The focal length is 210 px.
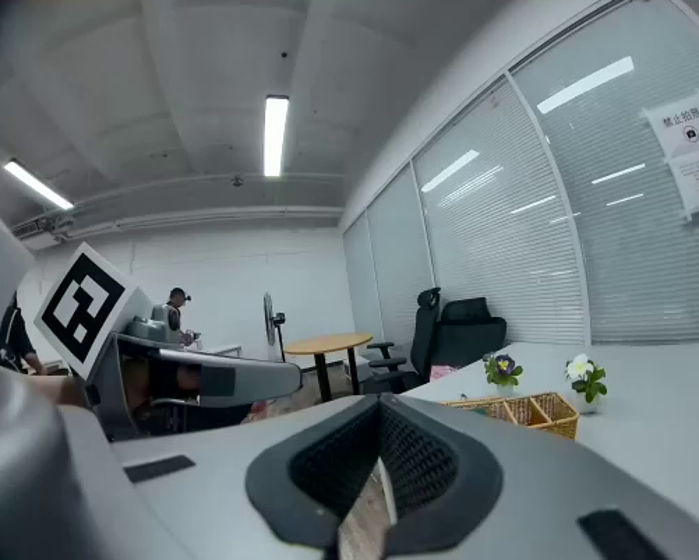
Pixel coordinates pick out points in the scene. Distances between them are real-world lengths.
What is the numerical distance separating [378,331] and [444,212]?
5.848 ft

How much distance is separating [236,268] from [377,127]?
9.778ft

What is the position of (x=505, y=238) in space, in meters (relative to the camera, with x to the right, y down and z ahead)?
(0.920, -0.264, 1.044)

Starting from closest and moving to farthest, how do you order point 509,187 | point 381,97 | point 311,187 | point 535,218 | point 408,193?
point 535,218, point 509,187, point 408,193, point 381,97, point 311,187

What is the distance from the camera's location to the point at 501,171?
1.015m

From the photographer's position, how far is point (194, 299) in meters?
3.123

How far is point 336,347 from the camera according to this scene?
6.352 feet

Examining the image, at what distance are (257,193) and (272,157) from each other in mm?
1379

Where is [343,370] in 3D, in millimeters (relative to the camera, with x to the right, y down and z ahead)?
(-116, 1499, 3322)

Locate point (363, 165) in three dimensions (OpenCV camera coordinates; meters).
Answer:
(0.165, -1.615, 2.788)

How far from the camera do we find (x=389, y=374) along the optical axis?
113.3cm

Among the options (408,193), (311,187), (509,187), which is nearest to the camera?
(509,187)

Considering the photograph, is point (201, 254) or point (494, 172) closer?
point (494, 172)

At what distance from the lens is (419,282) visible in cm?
187.9

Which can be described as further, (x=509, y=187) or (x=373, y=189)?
(x=373, y=189)

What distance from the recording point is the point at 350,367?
2263mm

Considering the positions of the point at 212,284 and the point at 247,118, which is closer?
the point at 247,118

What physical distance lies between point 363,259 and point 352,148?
1819mm

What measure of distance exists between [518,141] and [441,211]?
0.763 meters

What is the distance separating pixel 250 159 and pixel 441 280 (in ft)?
11.105

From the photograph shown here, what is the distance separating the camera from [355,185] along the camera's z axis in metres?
3.083

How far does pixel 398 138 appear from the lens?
196.5 centimetres

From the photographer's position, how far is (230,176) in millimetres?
2677
